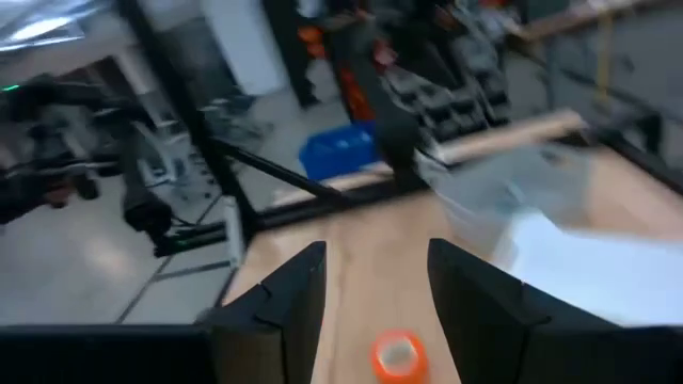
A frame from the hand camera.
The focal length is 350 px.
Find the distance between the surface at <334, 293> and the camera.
0.539 m
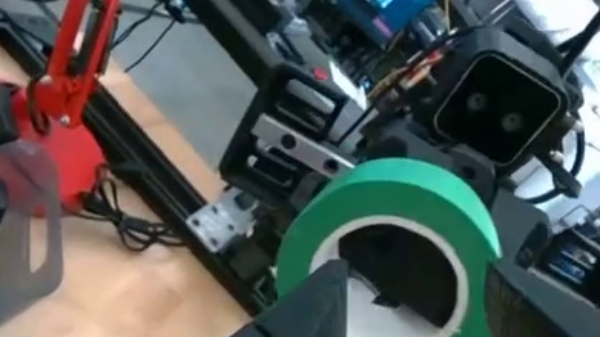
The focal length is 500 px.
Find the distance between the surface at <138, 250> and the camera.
0.521 m
